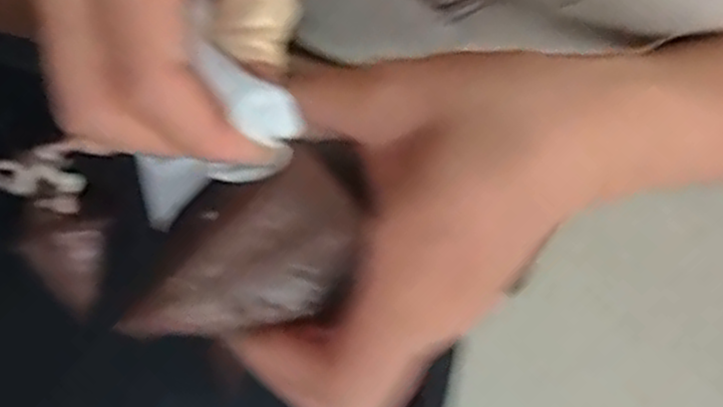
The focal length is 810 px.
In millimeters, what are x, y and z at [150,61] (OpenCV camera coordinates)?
(-49, -33, 183)

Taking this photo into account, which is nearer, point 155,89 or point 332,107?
point 155,89

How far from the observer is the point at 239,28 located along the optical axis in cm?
20.3

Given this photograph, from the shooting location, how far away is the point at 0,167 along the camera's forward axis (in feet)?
1.45

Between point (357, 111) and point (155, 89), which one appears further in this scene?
point (357, 111)

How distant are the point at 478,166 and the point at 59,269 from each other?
0.31 meters

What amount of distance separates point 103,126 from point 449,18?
18.4cm

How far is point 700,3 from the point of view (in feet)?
0.87

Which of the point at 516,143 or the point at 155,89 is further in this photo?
the point at 516,143

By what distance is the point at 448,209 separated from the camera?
0.21 meters

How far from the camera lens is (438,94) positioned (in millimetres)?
232

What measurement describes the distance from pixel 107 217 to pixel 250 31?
27.5cm

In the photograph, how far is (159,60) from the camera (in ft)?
0.60

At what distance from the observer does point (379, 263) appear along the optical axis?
0.21 meters

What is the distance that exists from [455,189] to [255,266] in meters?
0.06

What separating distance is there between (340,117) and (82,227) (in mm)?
262

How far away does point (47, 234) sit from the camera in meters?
0.44

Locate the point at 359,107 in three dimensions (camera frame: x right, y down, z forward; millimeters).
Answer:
(-1, -27, 233)

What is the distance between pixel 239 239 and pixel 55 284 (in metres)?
0.27

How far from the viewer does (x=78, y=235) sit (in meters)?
0.44

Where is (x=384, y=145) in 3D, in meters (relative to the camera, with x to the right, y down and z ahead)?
(0.006, -0.016, 0.230)
